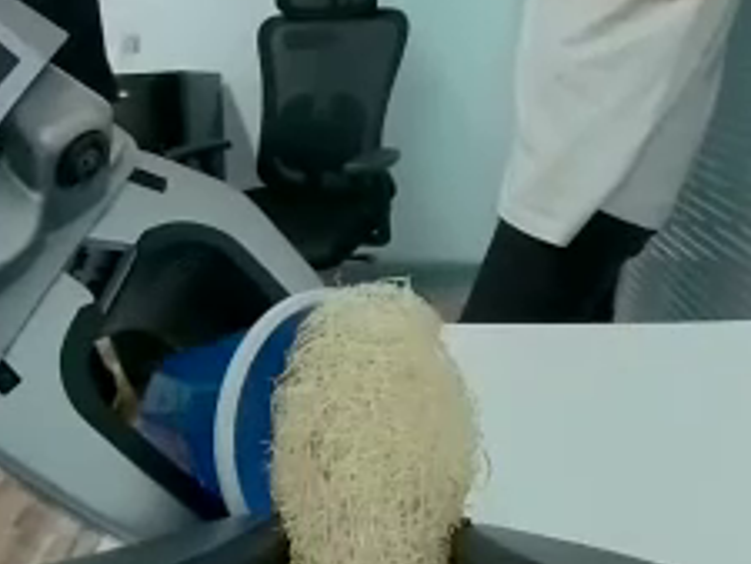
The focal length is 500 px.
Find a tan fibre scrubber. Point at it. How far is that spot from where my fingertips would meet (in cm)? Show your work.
Where the fingertips would meet: at (349, 495), depth ≈ 10.7 cm
Tan fibre scrubber: at (372, 412), depth ≈ 10.2 cm
Ahead = object depth - fingertip depth = 10.2 - 10.7 = -0.5 cm
Right of the fingertips ≈ 0.5 cm
Down from the fingertips ≈ -2.1 cm
Total distance = sqrt(ahead^2 + right^2 + down^2) = sqrt((-0.5)^2 + 0.5^2 + (-2.1)^2) = 2.2 cm
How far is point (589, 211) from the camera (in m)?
0.538
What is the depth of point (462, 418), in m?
0.105
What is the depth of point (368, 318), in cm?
11.5
